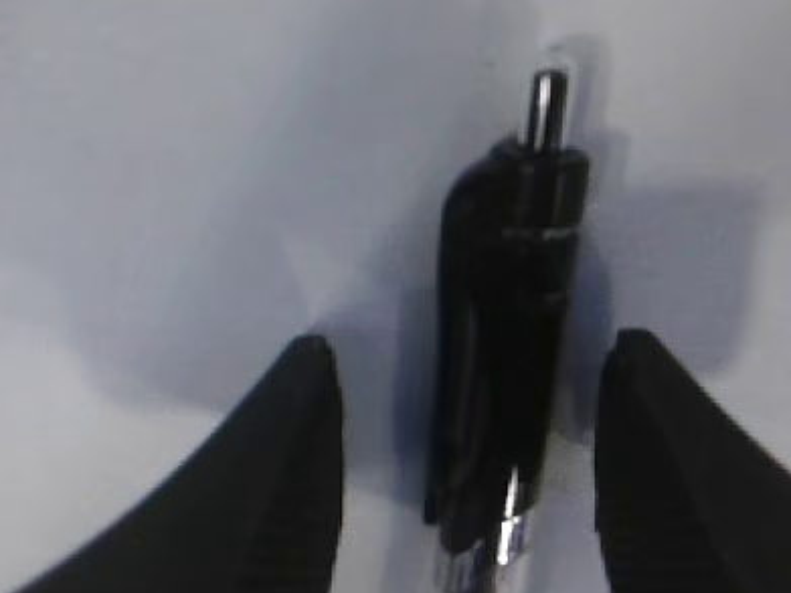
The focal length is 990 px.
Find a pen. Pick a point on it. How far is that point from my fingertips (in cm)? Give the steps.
Where the fingertips would meet: at (464, 361), depth: about 12.1 cm
Pen: at (506, 294), depth: about 11.0 cm
Ahead = object depth - fingertip depth = 11.0 - 12.1 = -1.1 cm
Right of the fingertips: about 0.5 cm
Down from the fingertips: about -1.0 cm
Total distance = sqrt(ahead^2 + right^2 + down^2) = sqrt((-1.1)^2 + 0.5^2 + (-1.0)^2) = 1.6 cm
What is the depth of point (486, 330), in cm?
11.1
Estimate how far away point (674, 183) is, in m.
0.118
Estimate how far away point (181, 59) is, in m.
0.112
